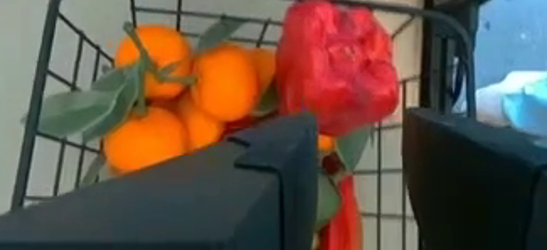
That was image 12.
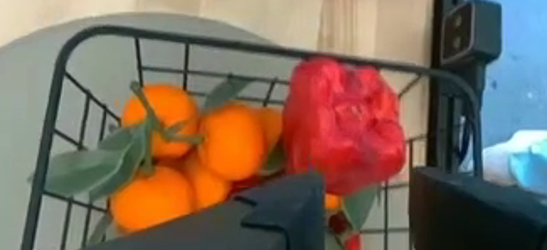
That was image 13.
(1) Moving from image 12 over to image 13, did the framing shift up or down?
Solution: Up.
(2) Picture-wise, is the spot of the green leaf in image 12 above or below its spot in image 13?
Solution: Above.
